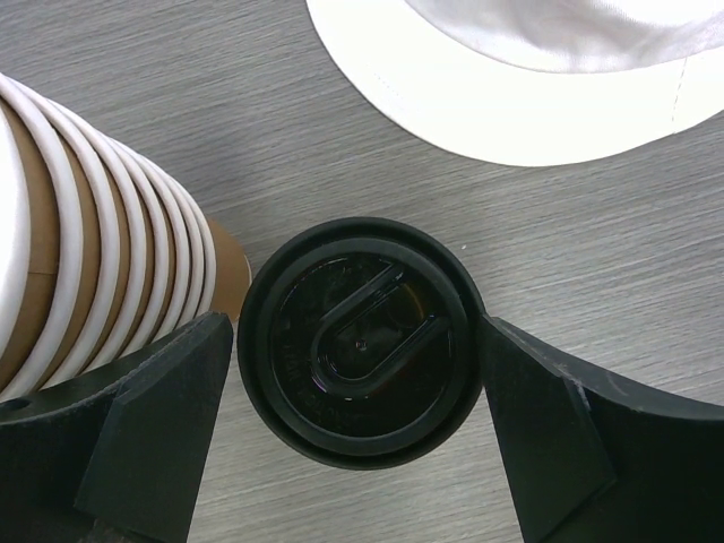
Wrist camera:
**Question:** the depth at point x=395, y=139 in millimeters? Answer in a sentence.
**Answer:** It's roughly 255 millimeters from the lens.

**Question:** How do point x=321, y=347 and point x=3, y=224 compare, which is closer to the camera? Answer in a sentence.
**Answer:** The closer one is point x=3, y=224.

**Question:** How big is the depth gap between point x=234, y=264 and point x=375, y=264 in millimeters? Tell me briefly.
**Answer:** Around 55 millimeters deeper.

**Question:** Depth of point x=353, y=496 from the viewer in millimeters? Tell me briefly.
**Answer:** 243 millimeters, roughly.

**Question:** How distant is point x=3, y=224 from point x=321, y=347 in millimeters? Tell me briefly.
**Answer:** Close to 96 millimeters.

**Question:** Find the distance between point x=375, y=264 and point x=395, y=139. Use millimeters. Tell me briefly.
**Answer:** Around 128 millimeters.

**Question:** depth of point x=470, y=445
Use millimeters. Answer in a sentence.
**Answer:** That's 241 millimeters.

